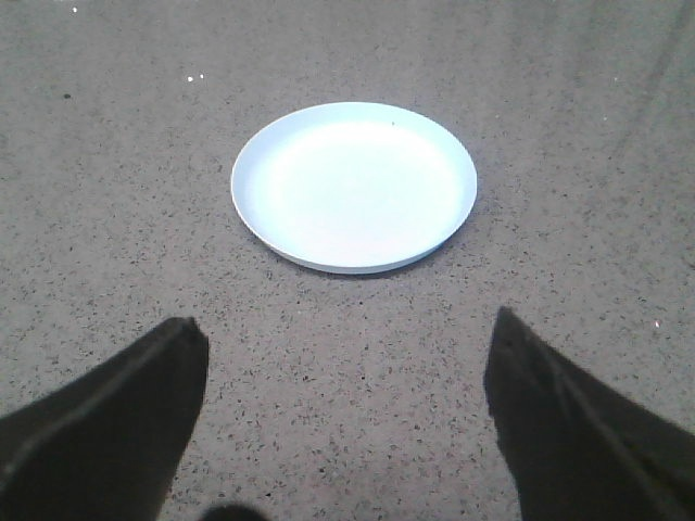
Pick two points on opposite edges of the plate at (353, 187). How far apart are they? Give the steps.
Actual span ≈ 18.0 cm
Edges: (231, 187), (476, 187)
Apparent span = 476 − 231 = 245 px
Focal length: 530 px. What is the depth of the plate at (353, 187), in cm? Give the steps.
Depth = focal length × actual span ÷ apparent span = 530 × 18.0 ÷ 245 = 38.9 cm
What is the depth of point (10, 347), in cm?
32.6
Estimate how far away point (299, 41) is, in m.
0.58
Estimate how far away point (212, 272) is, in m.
0.36
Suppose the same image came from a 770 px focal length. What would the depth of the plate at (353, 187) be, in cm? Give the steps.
Depth = focal length × actual span ÷ apparent span = 770 × 18.0 ÷ 245 = 56.6 cm
